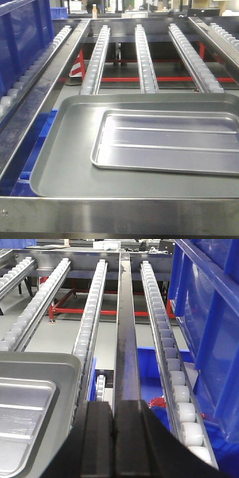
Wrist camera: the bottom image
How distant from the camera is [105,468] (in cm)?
7.1

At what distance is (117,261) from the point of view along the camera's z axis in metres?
0.987

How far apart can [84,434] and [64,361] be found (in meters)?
0.314

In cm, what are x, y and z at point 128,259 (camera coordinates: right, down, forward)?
(3.7, -40.5, 98.9)

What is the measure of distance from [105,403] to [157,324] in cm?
49.7

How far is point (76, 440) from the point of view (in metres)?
0.084

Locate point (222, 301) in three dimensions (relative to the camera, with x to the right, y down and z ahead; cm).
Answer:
(13.4, -7.4, 32.0)

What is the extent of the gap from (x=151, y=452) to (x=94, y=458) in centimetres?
1.7

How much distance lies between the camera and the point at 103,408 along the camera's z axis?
103 millimetres

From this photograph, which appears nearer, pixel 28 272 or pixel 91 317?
pixel 91 317

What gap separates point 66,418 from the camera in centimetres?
30.4

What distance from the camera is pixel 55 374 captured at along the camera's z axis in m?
0.373

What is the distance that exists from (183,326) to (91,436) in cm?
46.8

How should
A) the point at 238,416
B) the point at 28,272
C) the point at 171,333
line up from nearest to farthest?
the point at 238,416 → the point at 171,333 → the point at 28,272

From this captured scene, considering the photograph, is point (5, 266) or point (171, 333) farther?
point (5, 266)

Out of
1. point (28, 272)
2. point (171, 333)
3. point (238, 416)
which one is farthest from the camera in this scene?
point (28, 272)

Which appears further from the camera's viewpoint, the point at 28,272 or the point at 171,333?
the point at 28,272

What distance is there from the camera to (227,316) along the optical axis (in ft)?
1.001

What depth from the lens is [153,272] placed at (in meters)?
0.922

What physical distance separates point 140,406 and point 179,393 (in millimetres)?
297

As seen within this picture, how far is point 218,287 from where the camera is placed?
11.30 inches

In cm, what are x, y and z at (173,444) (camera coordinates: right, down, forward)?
(1.7, 2.7, 7.9)

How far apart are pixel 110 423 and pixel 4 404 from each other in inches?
11.18
